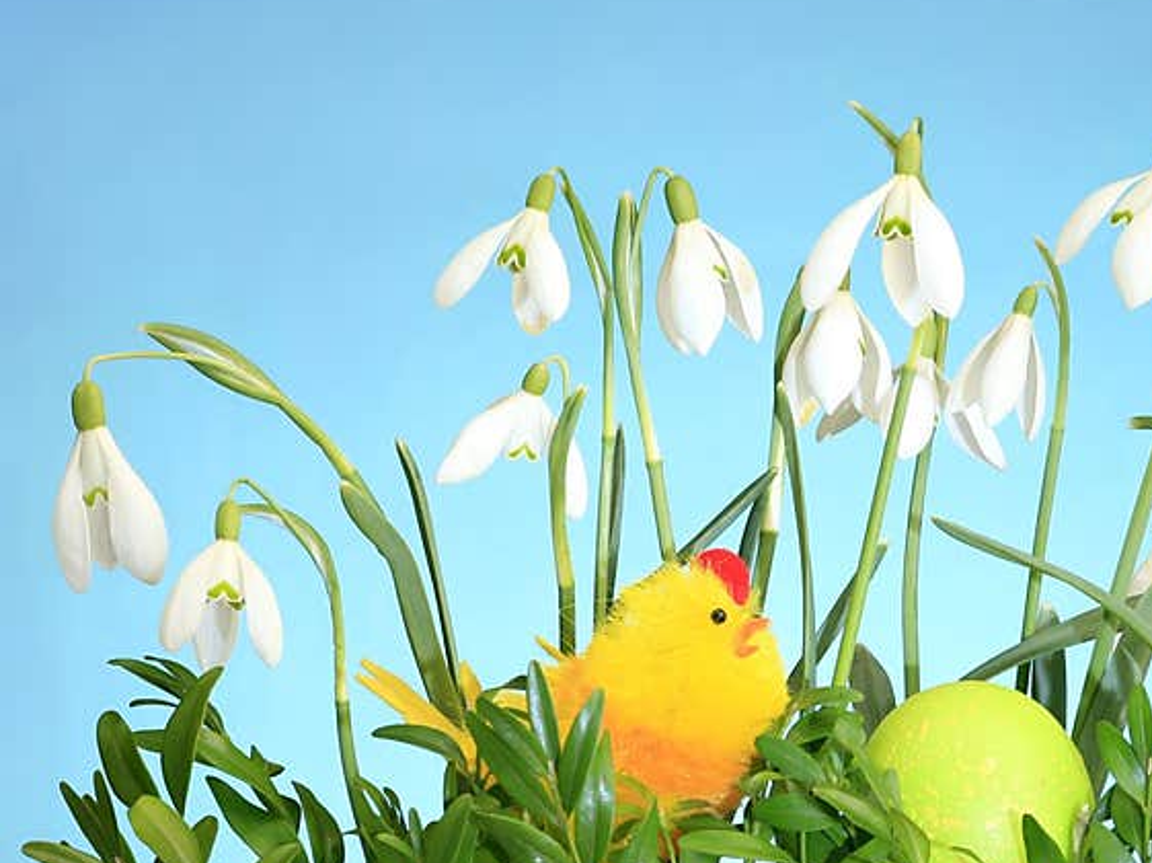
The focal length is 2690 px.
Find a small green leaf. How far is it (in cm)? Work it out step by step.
Location: (185, 736)
Edges: (171, 802), (214, 666)
Size in pixels = √((214 − 171)² + (802 − 666)²) = 143 px
True size ≈ 2.2 cm
Distance from the camera = focal length × true size ÷ size in pixels = 2690 × 2.2 ÷ 143 = 41.4 cm
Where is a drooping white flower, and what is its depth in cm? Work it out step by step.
Location: (103, 504)
Edges: (81, 381), (136, 578)
Size in pixels = √((136 − 81)² + (578 − 381)²) = 205 px
True size ≈ 3.3 cm
Distance from the camera = focal length × true size ÷ size in pixels = 2690 × 3.3 ÷ 205 = 43.3 cm
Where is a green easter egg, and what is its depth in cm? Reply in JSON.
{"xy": [980, 788], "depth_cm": 42.4}
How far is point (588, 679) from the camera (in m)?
0.44
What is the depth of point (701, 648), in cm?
43.0
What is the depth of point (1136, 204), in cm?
44.4
